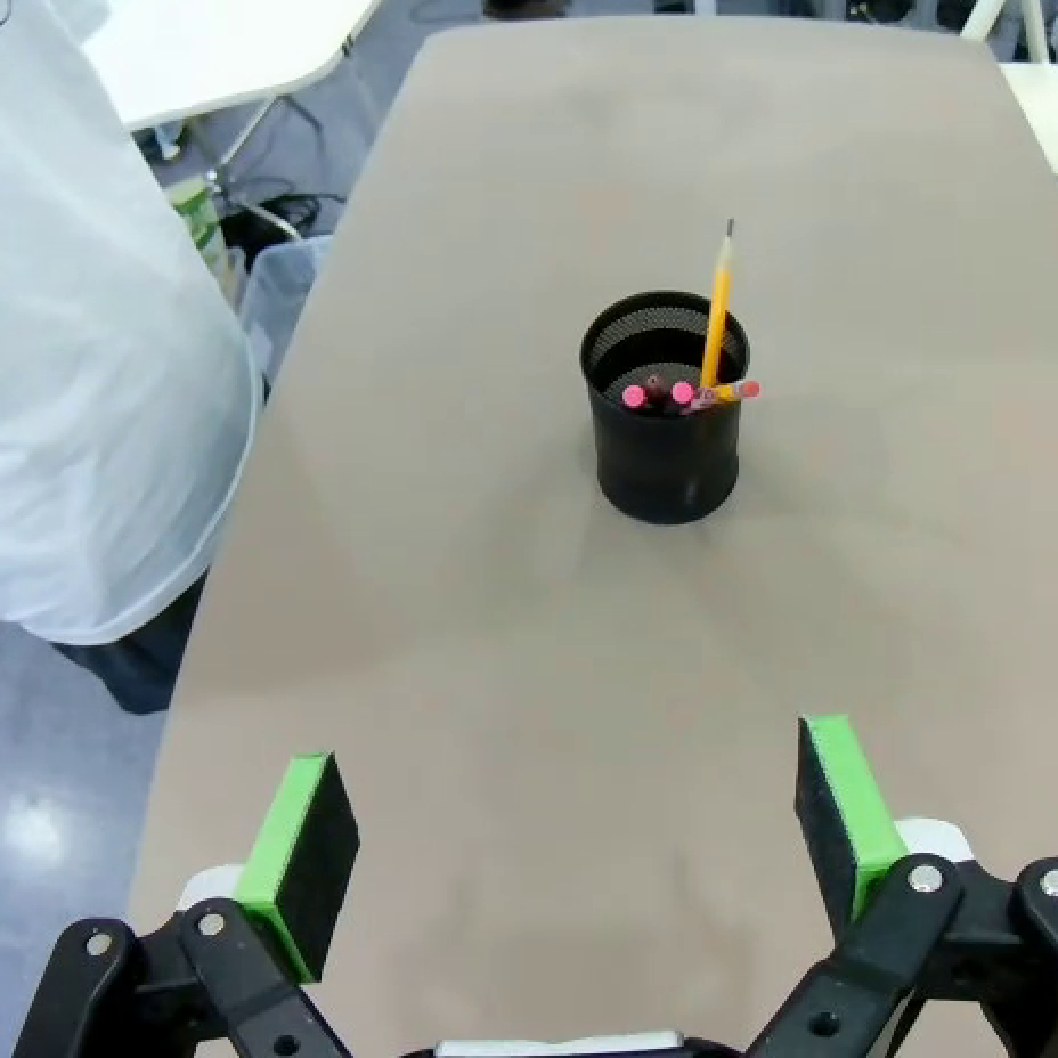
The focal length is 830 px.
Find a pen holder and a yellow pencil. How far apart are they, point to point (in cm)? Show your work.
Pen holder: at (664, 464), depth ~ 40.9 cm
Yellow pencil: at (717, 329), depth ~ 37.6 cm
Gap across the image ~ 6.5 cm
Depth gap = 40.9 - 37.6 = 3.3 cm
Distance = sqrt(gap across the image**2 + depth gap**2) = sqrt(6.5**2 + 3.3**2) = 7.3 cm
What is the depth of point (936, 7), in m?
1.933
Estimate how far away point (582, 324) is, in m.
0.541
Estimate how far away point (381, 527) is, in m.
0.483
